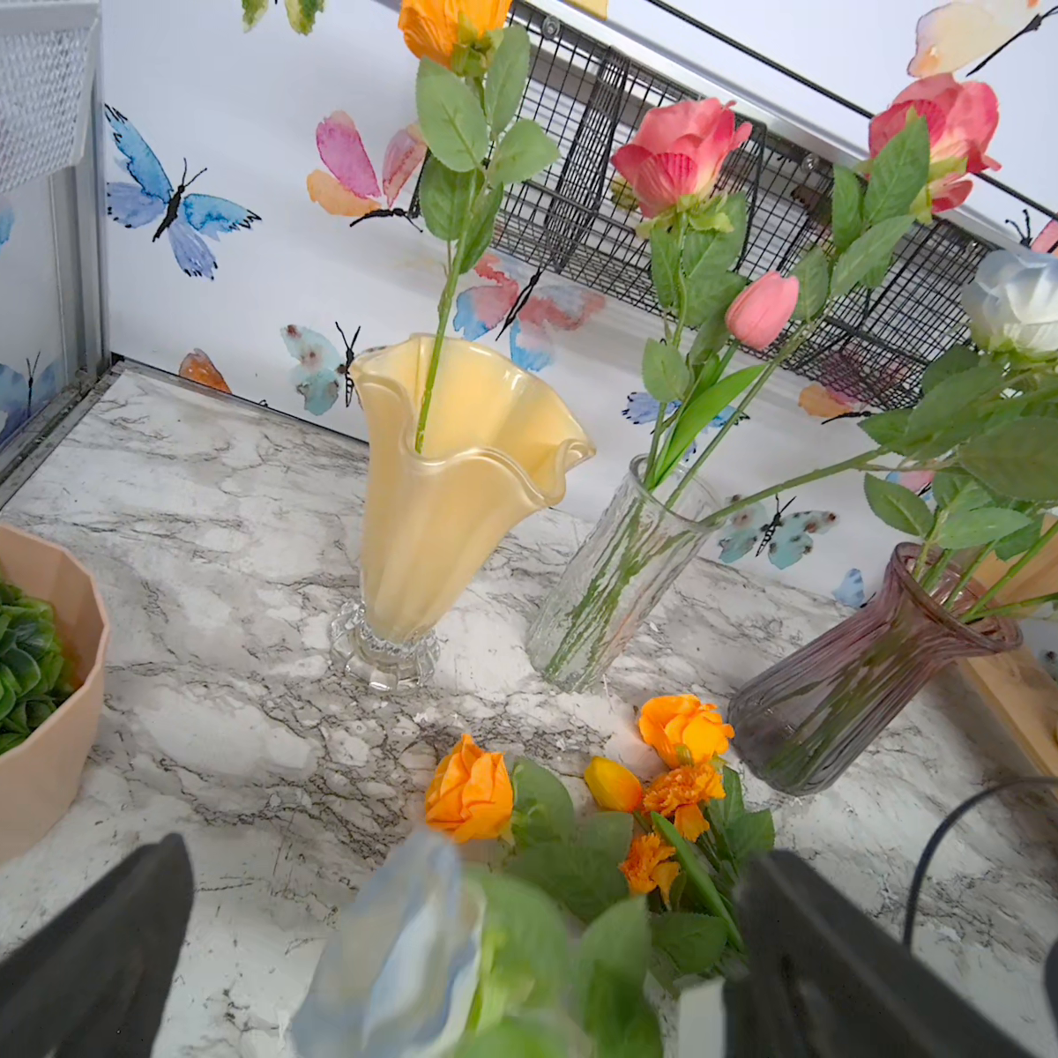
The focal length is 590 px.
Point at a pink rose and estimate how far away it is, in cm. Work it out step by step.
Position in the image: (668, 163)
Edges: (640, 126), (713, 182)
Size in pixels = √((713 - 640)² + (182 - 126)²) = 92 px
Physical size ≈ 5.7 cm
Distance = focal length · physical size / size in pixels = 590 · 5.7 / 92 = 36.6 cm
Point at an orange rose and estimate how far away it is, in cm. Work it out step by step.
Position in the image: (468, 799)
Edges: (436, 772), (510, 817)
Size in pixels = √((510 - 436)² + (817 - 772)²) = 87 px
Physical size ≈ 5.3 cm
Distance = focal length · physical size / size in pixels = 590 · 5.3 / 87 = 35.9 cm
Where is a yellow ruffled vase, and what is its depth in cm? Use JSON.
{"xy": [450, 494], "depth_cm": 31.7}
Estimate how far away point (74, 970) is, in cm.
7.2
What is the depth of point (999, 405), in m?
0.283
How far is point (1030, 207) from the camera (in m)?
0.547
